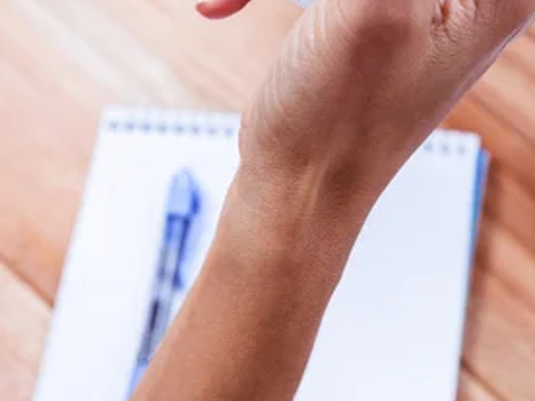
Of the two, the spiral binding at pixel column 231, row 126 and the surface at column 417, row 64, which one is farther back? the spiral binding at pixel column 231, row 126
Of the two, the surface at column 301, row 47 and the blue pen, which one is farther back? the blue pen
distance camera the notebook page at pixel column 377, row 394 86.4 cm
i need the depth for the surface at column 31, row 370 88.3 cm
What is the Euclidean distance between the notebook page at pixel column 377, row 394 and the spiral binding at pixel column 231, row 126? 15.7 cm
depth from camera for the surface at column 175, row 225 89.0 cm
